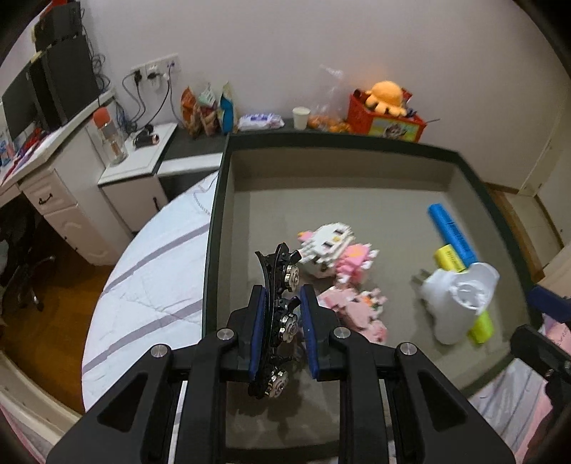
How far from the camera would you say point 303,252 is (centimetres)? 15.4 centimetres.
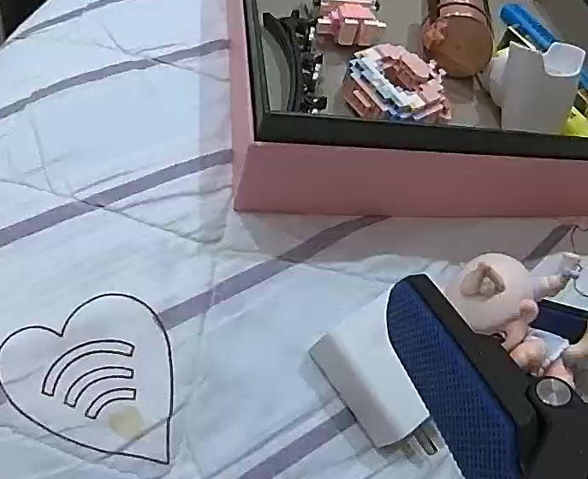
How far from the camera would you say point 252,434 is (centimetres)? 18.5 centimetres.
